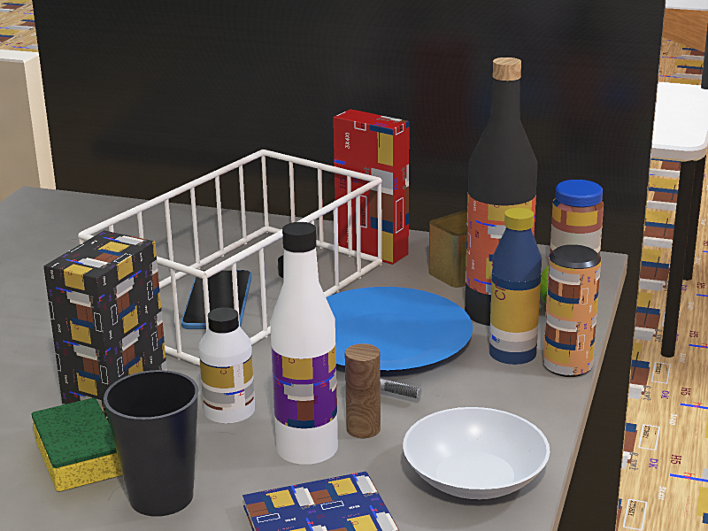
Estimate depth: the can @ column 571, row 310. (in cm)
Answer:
Around 127 cm.
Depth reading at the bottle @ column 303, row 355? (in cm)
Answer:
112 cm.
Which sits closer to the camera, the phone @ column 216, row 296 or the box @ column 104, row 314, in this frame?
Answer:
The box is the nearer one.
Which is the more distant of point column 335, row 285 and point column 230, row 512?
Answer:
Point column 335, row 285 is more distant.
